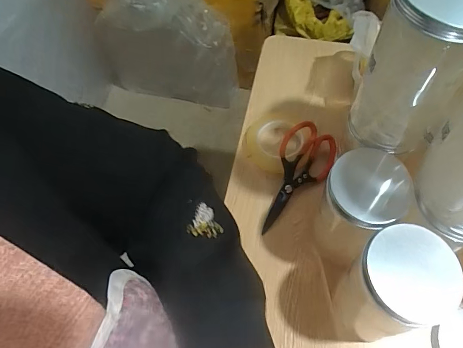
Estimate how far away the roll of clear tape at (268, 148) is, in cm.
62.6
